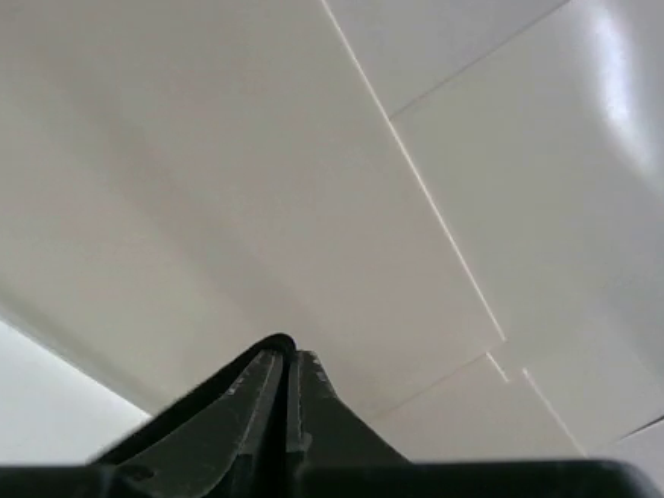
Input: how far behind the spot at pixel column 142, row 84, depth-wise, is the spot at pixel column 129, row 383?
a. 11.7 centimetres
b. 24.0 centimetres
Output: b
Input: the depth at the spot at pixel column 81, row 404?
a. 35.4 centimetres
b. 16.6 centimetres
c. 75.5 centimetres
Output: c
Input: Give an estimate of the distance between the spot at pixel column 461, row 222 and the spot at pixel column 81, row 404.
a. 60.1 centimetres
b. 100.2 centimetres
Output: a
